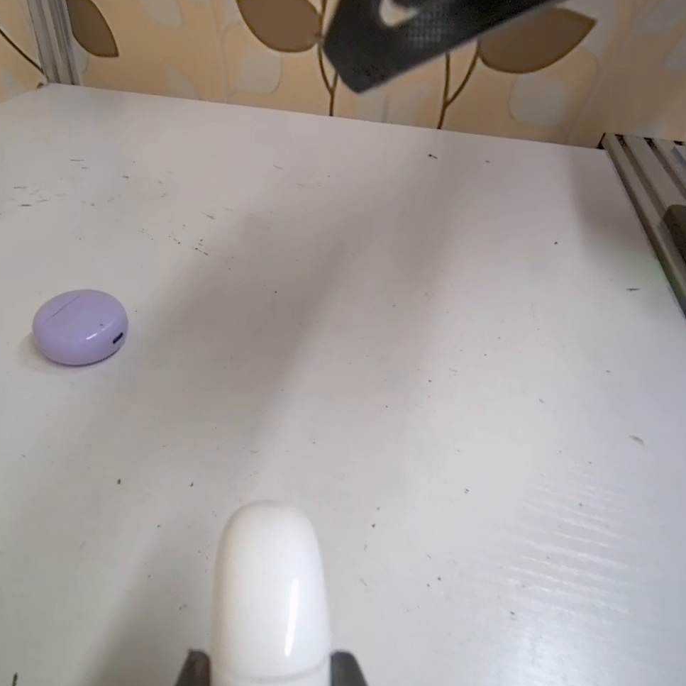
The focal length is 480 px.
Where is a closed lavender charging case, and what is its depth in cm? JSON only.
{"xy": [79, 327], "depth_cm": 25.1}
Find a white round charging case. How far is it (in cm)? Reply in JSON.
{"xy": [269, 633], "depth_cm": 7.7}
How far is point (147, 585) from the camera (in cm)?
17.7
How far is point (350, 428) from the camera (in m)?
0.232
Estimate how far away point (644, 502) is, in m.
0.206
